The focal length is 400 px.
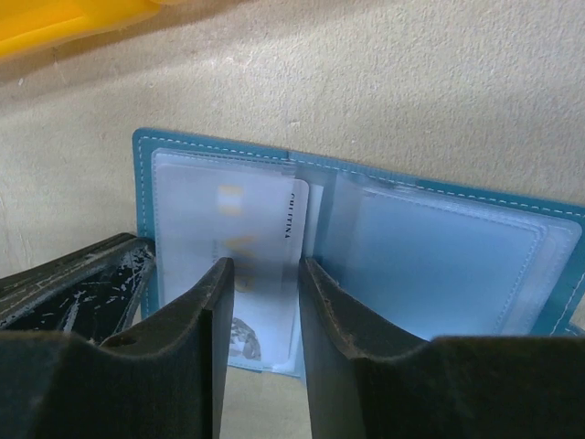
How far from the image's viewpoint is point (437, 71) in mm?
116

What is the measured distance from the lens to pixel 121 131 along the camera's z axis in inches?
5.80

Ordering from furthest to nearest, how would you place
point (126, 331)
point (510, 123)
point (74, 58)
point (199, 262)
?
1. point (199, 262)
2. point (74, 58)
3. point (510, 123)
4. point (126, 331)

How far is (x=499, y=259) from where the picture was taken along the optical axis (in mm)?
135

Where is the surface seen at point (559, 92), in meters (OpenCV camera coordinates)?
(0.072, -0.034, 0.112)

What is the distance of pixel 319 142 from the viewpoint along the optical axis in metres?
0.132

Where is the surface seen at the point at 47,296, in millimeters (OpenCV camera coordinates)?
(-78, 24, 120)

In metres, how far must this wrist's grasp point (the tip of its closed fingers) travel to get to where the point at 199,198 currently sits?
0.036

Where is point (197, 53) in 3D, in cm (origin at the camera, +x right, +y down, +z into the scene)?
(-3.1, -5.4, 12.9)

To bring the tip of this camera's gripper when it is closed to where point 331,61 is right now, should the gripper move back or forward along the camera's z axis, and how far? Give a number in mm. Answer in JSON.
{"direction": "back", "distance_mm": 28}

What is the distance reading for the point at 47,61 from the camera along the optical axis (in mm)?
142

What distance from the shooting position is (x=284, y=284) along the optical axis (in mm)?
159

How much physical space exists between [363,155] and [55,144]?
0.404ft

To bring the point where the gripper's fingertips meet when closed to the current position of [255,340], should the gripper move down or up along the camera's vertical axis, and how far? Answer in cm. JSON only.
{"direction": "down", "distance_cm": 3.7}

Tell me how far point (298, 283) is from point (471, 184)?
0.069 meters

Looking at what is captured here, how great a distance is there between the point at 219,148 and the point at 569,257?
12.0 cm

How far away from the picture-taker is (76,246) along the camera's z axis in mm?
179

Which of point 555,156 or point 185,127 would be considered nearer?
point 555,156

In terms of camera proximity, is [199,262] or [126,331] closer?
[126,331]

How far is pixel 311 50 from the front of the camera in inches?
4.76

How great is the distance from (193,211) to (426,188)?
0.282 ft

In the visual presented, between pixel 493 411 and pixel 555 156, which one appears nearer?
pixel 493 411

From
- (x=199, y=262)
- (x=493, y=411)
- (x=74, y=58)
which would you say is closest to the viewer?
(x=493, y=411)

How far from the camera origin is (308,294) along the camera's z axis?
0.106 meters

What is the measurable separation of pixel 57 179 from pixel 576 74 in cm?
18.6

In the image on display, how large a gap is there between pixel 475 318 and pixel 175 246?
0.390 feet

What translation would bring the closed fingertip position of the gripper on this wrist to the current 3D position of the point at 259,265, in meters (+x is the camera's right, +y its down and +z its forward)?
(-0.003, 0.001, 0.009)
